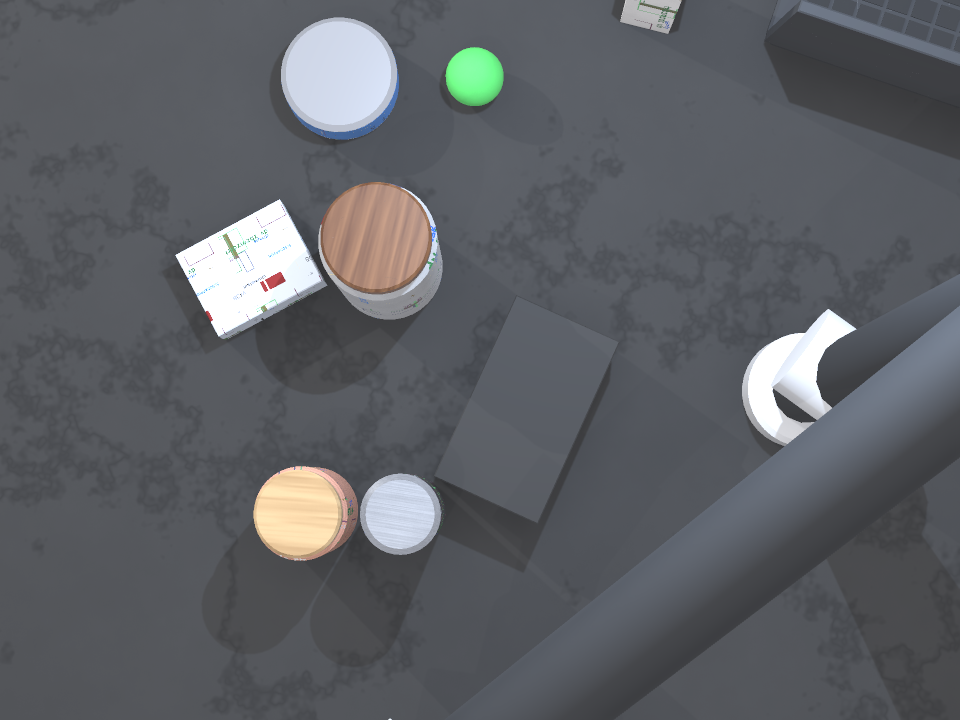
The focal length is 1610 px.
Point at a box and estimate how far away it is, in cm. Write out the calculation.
Location: (526, 409)
Endpoints: (486, 499), (568, 318)
Apparent span = √((568 − 486)² + (499 − 318)²) = 199 px
Actual span ≈ 13.9 cm
Distance from the camera = focal length × actual span ÷ apparent span = 1610 × 13.9 ÷ 199 = 112.5 cm
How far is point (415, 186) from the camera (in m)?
1.200
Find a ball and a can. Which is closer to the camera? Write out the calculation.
Ball: at (474, 76), depth ≈ 116.3 cm
Can: at (402, 513), depth ≈ 104.9 cm
Compare the depths: 104.9 < 116.3
Answer: can
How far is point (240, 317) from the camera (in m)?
1.161
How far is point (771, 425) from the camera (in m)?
1.151
